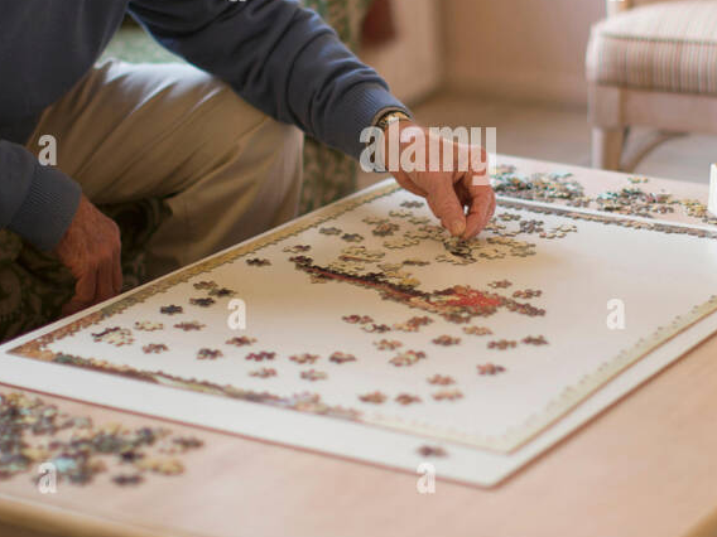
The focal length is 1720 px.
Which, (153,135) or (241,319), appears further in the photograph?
(153,135)

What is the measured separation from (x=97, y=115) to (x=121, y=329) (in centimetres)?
72

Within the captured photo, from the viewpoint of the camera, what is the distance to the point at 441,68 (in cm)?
460

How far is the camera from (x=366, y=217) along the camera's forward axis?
81.2 inches

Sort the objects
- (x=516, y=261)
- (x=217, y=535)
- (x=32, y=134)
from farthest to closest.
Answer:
1. (x=32, y=134)
2. (x=516, y=261)
3. (x=217, y=535)

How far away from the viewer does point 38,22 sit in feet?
6.87

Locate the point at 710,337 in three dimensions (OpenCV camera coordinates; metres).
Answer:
(0.35, 0.07, 1.68)

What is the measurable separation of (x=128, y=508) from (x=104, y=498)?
1.1 inches

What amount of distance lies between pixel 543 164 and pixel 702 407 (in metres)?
0.79

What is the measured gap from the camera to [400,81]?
4399mm

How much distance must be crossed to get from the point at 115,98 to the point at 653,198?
751mm

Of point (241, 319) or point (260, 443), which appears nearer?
point (260, 443)

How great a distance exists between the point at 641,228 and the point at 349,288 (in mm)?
406

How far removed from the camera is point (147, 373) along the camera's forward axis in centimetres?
159

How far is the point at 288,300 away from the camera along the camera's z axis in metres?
1.78

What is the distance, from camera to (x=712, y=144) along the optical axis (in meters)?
4.15

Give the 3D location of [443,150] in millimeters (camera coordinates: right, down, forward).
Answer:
(100, -139, 2010)

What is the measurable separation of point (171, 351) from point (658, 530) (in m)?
0.54

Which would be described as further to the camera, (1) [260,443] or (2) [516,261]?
(2) [516,261]

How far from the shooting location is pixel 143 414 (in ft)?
4.91

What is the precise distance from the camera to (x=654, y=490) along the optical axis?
1.36 m

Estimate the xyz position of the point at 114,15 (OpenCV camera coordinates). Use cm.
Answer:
(-31, -33, 222)

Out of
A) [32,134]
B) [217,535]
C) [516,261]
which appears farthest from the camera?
[32,134]
